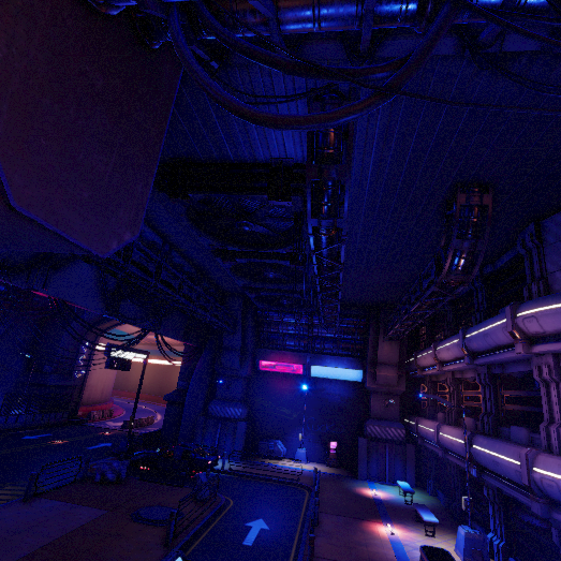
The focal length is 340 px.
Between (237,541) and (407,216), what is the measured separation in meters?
14.5

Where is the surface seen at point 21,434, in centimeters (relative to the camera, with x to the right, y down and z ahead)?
(-2086, 1243, 2807)

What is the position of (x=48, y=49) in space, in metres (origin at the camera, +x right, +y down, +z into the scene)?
(-2.91, -2.90, 4.24)

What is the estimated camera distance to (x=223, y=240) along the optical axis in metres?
15.5

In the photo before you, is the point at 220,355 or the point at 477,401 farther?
the point at 220,355

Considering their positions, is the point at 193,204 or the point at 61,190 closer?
the point at 61,190

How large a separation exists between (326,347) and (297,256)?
16480 mm

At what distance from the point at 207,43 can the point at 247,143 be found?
3.49 metres

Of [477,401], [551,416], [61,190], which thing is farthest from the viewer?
[477,401]

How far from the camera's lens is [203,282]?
25005 millimetres

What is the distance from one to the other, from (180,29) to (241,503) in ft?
66.1

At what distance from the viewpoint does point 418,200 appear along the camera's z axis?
1243 cm

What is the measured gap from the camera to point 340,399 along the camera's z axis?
30606 millimetres

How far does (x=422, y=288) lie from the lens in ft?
50.4

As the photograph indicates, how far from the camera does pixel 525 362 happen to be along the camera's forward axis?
13258mm

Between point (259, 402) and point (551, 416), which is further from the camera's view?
point (259, 402)

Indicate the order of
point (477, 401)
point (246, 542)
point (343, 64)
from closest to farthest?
point (343, 64) < point (246, 542) < point (477, 401)

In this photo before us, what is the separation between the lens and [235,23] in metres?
5.64

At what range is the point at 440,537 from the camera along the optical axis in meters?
16.0

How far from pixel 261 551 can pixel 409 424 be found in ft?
58.3

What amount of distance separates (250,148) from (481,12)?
7451 millimetres

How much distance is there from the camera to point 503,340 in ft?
42.9

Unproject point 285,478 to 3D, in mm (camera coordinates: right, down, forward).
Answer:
(350, 13070, 23025)
